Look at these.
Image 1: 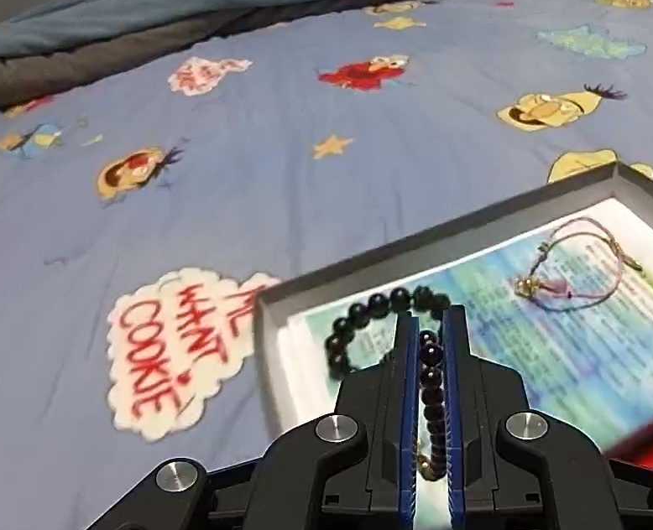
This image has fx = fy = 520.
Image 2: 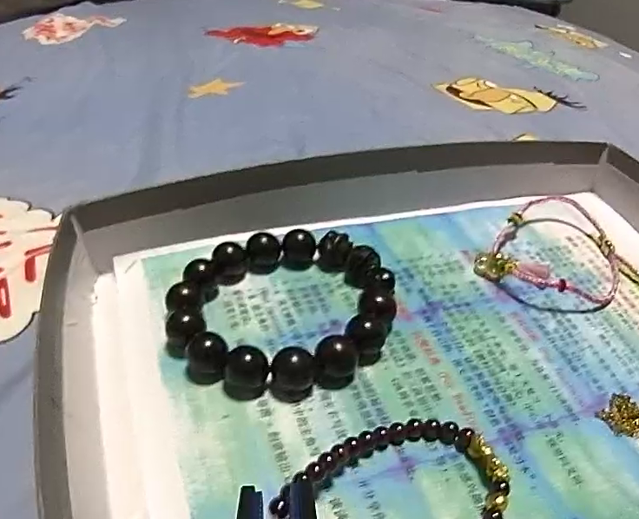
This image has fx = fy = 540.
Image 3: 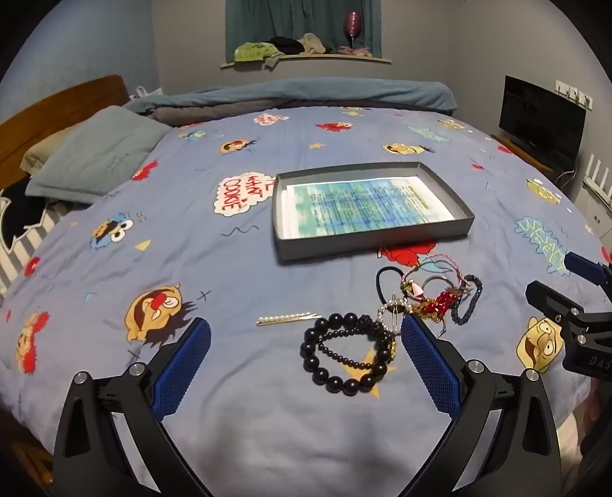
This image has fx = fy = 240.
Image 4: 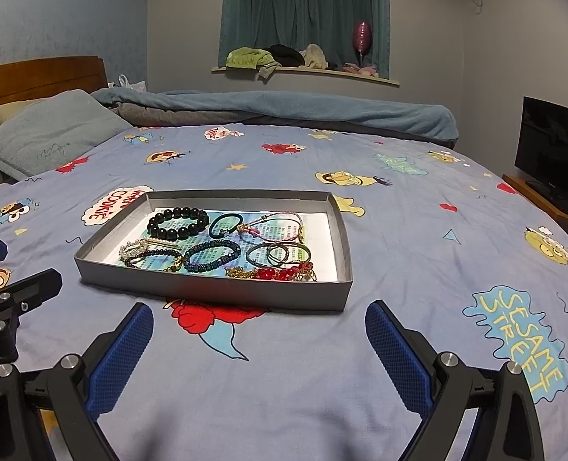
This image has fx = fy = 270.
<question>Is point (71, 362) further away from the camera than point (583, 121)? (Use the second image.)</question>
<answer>No</answer>
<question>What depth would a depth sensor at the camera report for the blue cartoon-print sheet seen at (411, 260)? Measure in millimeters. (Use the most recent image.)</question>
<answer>296 millimeters</answer>
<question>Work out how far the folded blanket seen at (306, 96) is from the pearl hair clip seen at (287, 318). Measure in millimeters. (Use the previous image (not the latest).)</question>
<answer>1121 millimeters</answer>
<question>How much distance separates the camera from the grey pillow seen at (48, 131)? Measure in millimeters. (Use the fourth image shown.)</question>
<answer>633 millimeters</answer>
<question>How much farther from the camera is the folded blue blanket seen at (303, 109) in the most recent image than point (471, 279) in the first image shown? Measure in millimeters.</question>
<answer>725 millimeters</answer>
